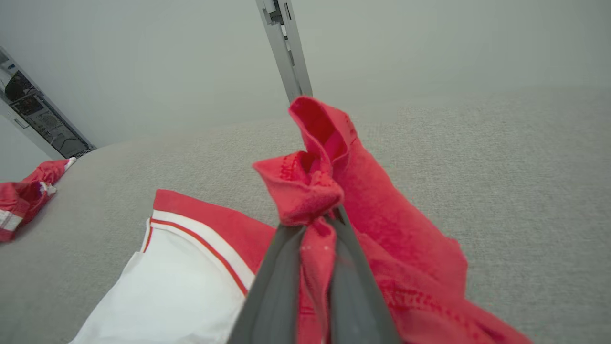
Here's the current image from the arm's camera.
Query: Give me the range from the camera to pixel (537, 271).
[A] 24.4 cm [B] 14.5 cm
Result: [B]
Query: I'd like the distance from the camera to pixel (172, 16).
[A] 59.8 cm [B] 27.9 cm [C] 13.0 cm
Result: [A]
Query: Estimate how far from the lens pixel (147, 163) is.
[A] 63.6 cm [B] 23.9 cm [C] 14.7 cm [D] 39.0 cm
Result: [D]
Query: Estimate the real-world distance between pixel (537, 271) and pixel (172, 16).
[A] 81.9 cm [B] 44.5 cm [C] 24.2 cm [D] 13.1 cm
Result: [A]
